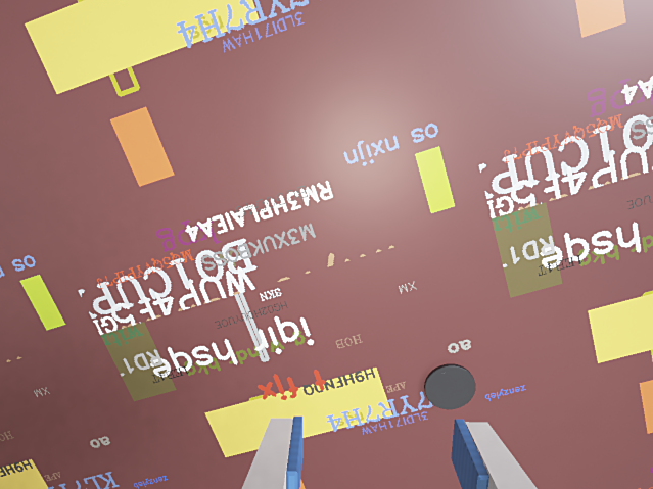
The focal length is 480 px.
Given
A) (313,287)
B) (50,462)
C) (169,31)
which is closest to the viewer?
(169,31)

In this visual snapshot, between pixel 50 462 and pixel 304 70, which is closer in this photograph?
pixel 304 70

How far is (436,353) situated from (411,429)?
0.036m

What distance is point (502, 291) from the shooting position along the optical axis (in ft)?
0.578

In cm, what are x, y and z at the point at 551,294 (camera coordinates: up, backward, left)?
(-1.8, -17.6, -8.3)

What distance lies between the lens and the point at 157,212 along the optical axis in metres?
0.172

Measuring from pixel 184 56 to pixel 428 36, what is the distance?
0.260 feet

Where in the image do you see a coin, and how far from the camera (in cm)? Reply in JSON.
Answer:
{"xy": [450, 386], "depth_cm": 18.6}

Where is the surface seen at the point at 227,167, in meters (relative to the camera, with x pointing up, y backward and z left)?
(0.027, -0.167, 0.035)

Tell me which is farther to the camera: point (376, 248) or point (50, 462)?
point (50, 462)

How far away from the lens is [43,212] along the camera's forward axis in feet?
0.570

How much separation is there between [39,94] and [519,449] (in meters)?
0.224

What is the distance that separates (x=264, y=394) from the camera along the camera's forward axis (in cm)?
19.3

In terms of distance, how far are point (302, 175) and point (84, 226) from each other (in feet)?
0.271

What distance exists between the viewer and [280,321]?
7.20 inches

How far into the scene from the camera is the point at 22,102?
0.533ft

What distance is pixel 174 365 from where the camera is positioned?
0.624 feet

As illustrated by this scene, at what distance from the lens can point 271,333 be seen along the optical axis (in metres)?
0.185
